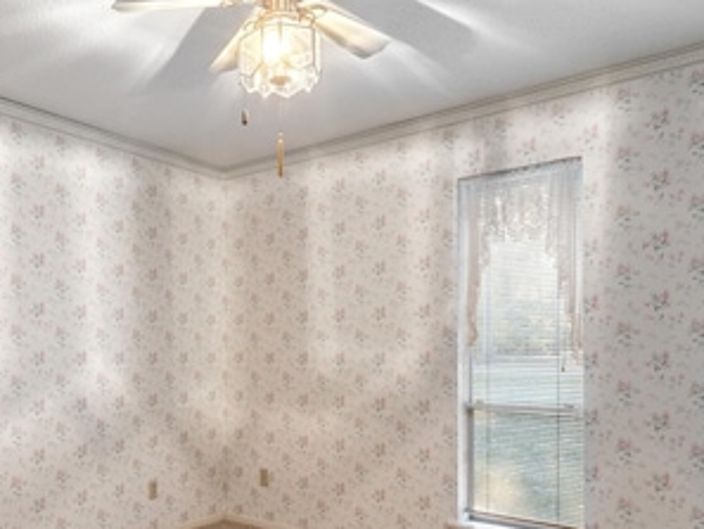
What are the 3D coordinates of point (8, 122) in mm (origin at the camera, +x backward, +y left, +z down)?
(-3345, 1796, -741)

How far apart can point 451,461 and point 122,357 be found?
6.50 feet

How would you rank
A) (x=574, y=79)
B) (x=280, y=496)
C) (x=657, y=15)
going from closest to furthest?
(x=657, y=15), (x=574, y=79), (x=280, y=496)

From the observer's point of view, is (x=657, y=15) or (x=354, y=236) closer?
(x=657, y=15)

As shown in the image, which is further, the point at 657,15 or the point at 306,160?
the point at 306,160

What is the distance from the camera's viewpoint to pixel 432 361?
378 cm

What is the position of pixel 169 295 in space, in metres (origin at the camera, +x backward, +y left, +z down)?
(-4.18, 1.19, 0.20)

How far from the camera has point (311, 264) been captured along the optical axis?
428 centimetres

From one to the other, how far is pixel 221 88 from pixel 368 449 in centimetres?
217

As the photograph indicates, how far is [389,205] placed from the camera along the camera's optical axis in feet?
13.2

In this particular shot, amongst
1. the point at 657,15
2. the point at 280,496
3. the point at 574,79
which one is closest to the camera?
the point at 657,15

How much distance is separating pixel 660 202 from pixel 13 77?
118 inches

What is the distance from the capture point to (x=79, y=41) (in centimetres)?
277

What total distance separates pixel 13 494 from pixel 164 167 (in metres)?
2.21

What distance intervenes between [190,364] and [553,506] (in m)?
2.29

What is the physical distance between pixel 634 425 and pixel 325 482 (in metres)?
1.75

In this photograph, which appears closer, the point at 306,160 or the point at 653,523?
the point at 653,523

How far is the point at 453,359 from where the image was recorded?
3.72m

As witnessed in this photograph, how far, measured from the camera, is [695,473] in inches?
122

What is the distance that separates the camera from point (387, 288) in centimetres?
397

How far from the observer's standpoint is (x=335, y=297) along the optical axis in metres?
4.16

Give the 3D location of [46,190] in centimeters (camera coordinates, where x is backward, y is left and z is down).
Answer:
(-349, 167, -40)

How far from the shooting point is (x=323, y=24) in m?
2.39
